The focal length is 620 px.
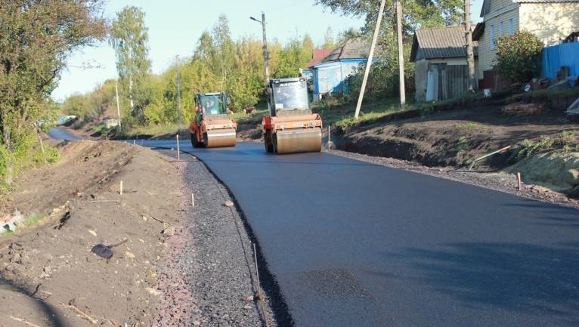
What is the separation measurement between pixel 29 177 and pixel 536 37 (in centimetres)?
2218

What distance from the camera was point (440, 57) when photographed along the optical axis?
3747cm

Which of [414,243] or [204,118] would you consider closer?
[414,243]

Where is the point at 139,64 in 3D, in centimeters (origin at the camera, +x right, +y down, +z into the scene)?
(-1761, -1162, 7275)

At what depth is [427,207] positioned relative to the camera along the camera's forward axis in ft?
34.5

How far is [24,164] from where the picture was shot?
86.2ft

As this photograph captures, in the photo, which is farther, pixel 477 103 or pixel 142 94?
pixel 142 94

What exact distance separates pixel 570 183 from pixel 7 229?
11003 millimetres

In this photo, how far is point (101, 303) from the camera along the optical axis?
5.91m

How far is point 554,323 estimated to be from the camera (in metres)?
5.14

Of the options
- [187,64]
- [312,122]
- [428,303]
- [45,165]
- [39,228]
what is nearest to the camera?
[428,303]

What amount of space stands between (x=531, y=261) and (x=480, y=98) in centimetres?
1807

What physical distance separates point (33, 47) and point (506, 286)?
844 inches

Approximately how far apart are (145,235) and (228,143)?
20.2m

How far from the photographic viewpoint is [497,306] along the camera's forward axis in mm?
5625

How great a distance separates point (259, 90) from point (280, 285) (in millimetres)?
58089

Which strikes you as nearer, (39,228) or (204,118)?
(39,228)

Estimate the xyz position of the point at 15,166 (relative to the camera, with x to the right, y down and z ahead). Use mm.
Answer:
(-10912, 120, 24688)

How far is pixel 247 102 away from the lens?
2461 inches

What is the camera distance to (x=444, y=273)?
670cm

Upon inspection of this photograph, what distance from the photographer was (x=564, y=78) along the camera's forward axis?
2231 cm

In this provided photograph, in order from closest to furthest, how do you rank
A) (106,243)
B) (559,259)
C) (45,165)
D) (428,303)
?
1. (428,303)
2. (559,259)
3. (106,243)
4. (45,165)

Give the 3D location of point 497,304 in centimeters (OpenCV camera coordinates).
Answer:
(191, 130, 568)
